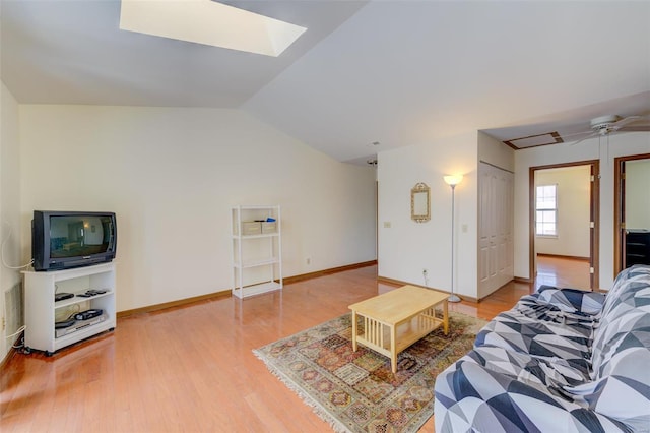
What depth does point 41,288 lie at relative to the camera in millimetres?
2600

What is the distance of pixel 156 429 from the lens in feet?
5.66

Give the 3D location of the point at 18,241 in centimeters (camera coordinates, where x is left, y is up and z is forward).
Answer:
(316, -26, 279)

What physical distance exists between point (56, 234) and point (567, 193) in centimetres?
1010

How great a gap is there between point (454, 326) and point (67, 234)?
169 inches

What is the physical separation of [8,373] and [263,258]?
120 inches

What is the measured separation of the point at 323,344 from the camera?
2752mm

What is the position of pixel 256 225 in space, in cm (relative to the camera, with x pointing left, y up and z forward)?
(114, -14, 451)

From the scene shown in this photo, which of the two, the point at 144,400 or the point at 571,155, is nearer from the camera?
the point at 144,400

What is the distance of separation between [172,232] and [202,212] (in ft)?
1.66

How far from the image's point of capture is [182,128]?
4.00 meters

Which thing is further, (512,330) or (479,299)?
(479,299)

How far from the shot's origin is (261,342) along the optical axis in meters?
2.85

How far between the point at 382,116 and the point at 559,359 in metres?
3.22

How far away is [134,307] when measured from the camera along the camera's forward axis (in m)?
3.62

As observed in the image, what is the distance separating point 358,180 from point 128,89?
455 cm

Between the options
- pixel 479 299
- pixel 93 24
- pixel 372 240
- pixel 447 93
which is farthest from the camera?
pixel 372 240

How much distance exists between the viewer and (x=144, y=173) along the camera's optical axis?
12.2 ft

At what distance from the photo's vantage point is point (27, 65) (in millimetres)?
2326

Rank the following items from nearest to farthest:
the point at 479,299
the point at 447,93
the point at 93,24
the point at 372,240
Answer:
the point at 93,24 → the point at 447,93 → the point at 479,299 → the point at 372,240

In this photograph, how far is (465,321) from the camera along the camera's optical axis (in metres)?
3.22

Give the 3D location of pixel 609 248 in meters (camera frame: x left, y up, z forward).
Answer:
(-4.33, -0.49, 4.12)

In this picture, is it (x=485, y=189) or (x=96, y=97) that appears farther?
(x=485, y=189)
